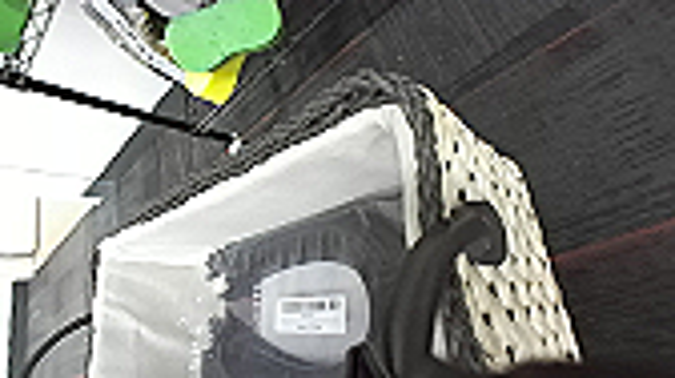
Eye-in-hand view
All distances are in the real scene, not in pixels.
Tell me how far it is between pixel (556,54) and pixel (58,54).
Roughly 127.7 cm in a straight line.
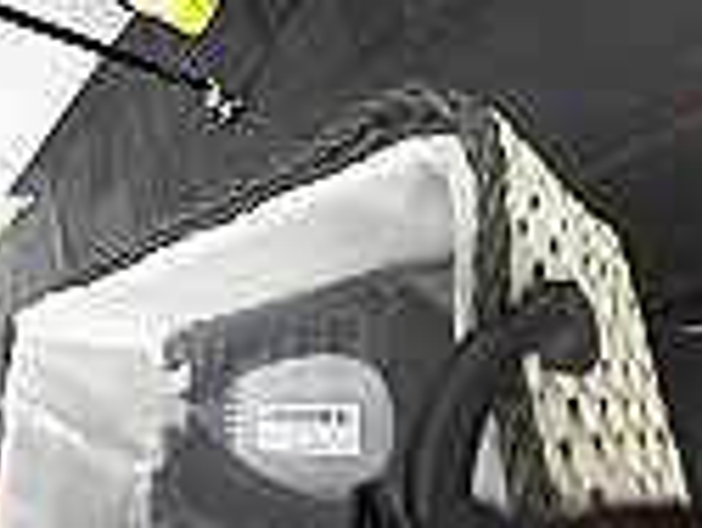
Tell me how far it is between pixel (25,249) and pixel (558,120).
Roughly 204.0 cm in a straight line.
